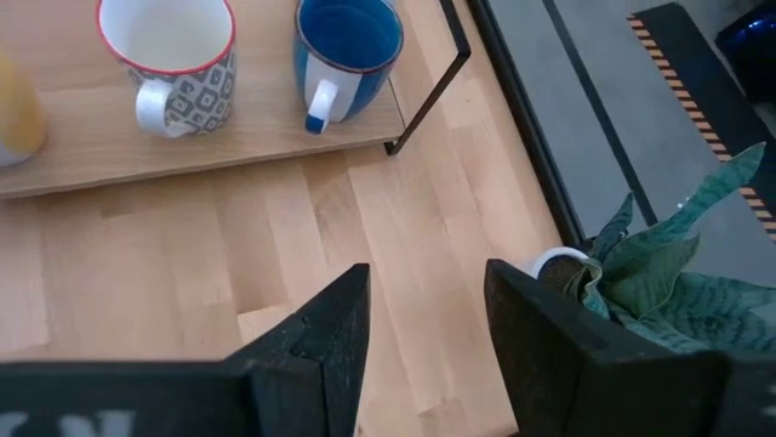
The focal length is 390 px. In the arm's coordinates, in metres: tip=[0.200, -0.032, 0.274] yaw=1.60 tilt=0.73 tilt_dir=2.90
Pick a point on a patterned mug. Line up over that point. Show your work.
Patterned mug: pixel (167, 37)
Spot straight below the gripper: (329, 334)
Gap right in the image ~ -0.136 m
Gap up in the image ~ 0.187 m
Image right, in the arm's axes = (cos(yaw), sin(yaw)) = (cos(1.60), sin(1.60)) = (-0.029, 1.000)
Image up, in the arm's axes = (-sin(yaw), cos(yaw)) = (-1.000, -0.029)
Move = gap right * image right + gap up * image up = -0.136 * (-0.029, 1.000) + 0.187 * (-1.000, -0.029) = (-0.183, -0.141) m
New position = tip + move = (0.200, -0.032) + (-0.183, -0.141) = (0.017, -0.173) m
Length of the move = sqrt((-0.183)**2 + (-0.141)**2) = 0.231 m
Lined up before moving (within 0.02 m)? 0.231 >= 0.02, so no
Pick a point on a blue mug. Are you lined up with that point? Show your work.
Blue mug: pixel (348, 41)
Spot straight below the gripper: (329, 334)
Gap right in the image ~ -0.007 m (measured in the arm's xy plane; from this camera angle, the point appears right of the landing spot)
Gap up in the image ~ 0.245 m
Image right, in the arm's axes = (cos(yaw), sin(yaw)) = (cos(1.60), sin(1.60)) = (-0.029, 1.000)
Image up, in the arm's axes = (-sin(yaw), cos(yaw)) = (-1.000, -0.029)
Move = gap right * image right + gap up * image up = -0.007 * (-0.029, 1.000) + 0.245 * (-1.000, -0.029) = (-0.245, -0.014) m
New position = tip + move = (0.200, -0.032) + (-0.245, -0.014) = (-0.045, -0.046) m
Length of the move = sqrt((-0.245)**2 + (-0.014)**2) = 0.245 m
Lined up (within 0.02 m)? 0.245 >= 0.02, so no
